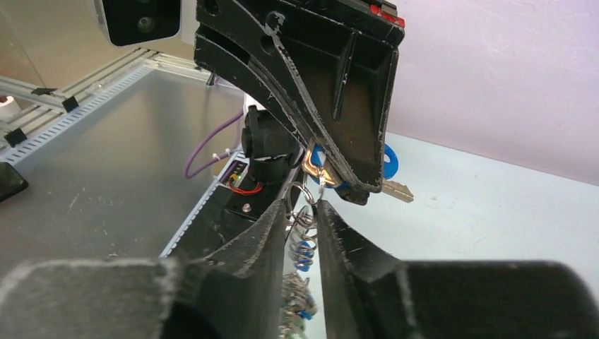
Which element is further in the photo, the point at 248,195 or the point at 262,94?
the point at 248,195

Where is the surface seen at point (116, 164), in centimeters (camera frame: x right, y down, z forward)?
(-34.0, -1.2, 55.2)

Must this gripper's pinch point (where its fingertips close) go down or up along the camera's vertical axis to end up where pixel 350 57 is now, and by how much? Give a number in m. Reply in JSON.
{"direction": "up", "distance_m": 0.072}

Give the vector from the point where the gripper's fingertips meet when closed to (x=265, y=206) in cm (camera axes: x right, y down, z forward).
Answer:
(-5.9, 4.2, 35.3)

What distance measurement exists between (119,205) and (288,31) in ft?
1.52

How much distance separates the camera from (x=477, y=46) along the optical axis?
0.59 metres

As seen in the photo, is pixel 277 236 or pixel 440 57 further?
pixel 440 57

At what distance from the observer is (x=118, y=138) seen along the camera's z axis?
0.60 m

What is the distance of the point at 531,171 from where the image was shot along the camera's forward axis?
636 mm

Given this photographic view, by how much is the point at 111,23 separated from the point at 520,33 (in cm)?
66.3

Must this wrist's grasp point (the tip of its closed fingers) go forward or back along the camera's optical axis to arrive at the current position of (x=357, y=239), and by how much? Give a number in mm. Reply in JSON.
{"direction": "back", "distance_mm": 56}

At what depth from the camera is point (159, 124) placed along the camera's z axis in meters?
0.64

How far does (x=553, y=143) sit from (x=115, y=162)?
35.71 inches

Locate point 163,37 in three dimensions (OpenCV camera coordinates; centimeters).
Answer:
(-8.1, -7.8, 17.6)

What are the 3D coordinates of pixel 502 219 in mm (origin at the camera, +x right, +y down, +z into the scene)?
(359, 88, 538)

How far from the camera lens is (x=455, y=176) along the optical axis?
60.8 centimetres

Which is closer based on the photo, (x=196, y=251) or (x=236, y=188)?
(x=196, y=251)

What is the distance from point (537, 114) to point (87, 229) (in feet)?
2.84

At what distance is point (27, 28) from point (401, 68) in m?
1.00

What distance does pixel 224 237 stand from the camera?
0.46 m

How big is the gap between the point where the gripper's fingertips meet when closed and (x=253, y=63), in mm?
75

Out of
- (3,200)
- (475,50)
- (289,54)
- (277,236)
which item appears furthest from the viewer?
(475,50)

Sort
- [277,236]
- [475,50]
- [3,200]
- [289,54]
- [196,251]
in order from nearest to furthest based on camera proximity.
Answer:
[277,236], [289,54], [196,251], [3,200], [475,50]

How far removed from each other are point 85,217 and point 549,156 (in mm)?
932

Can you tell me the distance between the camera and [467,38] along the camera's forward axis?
23.03 inches

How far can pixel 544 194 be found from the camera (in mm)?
592

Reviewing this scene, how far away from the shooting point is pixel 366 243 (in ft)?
0.30
